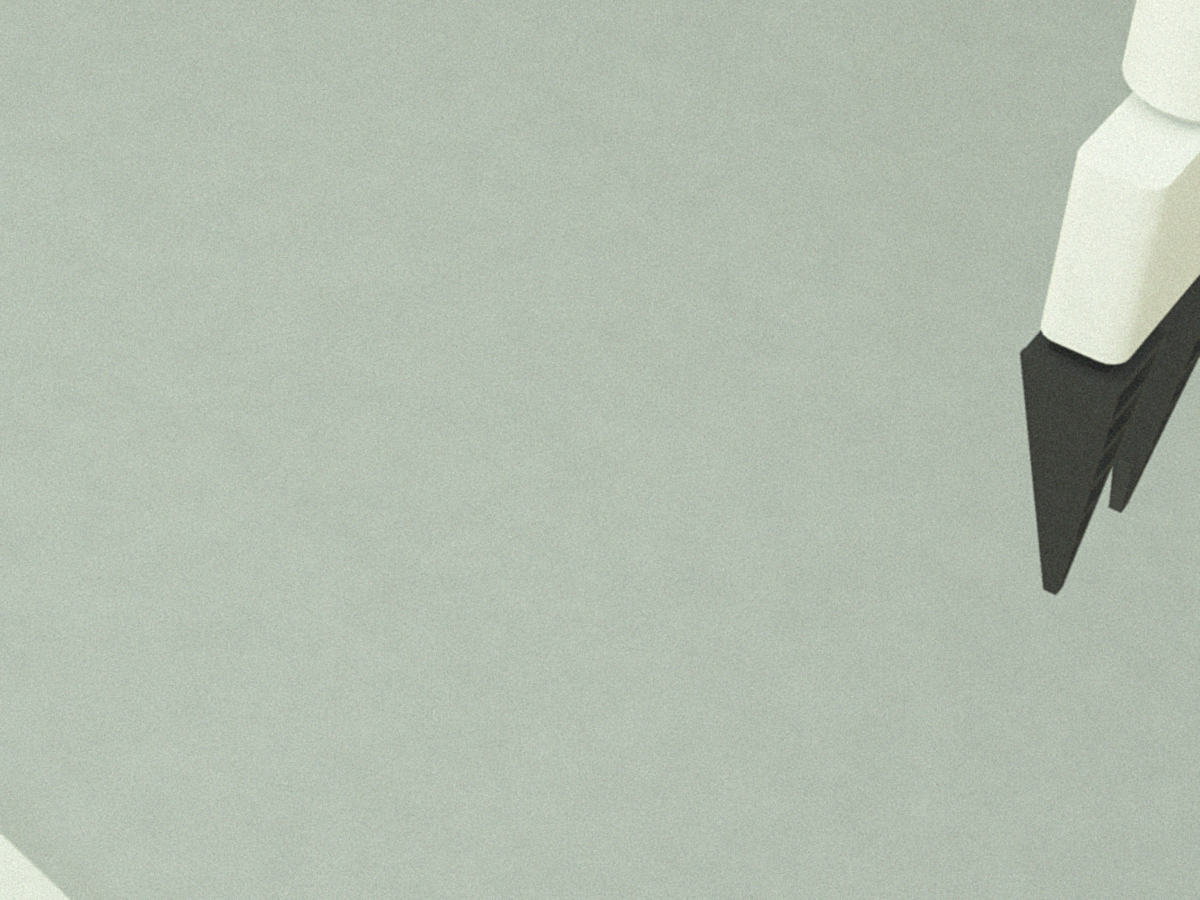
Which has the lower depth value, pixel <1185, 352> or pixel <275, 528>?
Pixel <1185, 352> sits closer.

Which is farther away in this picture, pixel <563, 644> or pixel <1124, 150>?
Pixel <563, 644> sits farther back.

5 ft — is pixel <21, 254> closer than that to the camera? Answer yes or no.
no

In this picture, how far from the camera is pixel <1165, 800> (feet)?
Roughly 8.4 ft.

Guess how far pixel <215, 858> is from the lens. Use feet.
About 7.6 ft from the camera.

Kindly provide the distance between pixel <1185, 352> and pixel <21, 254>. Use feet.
6.9 ft

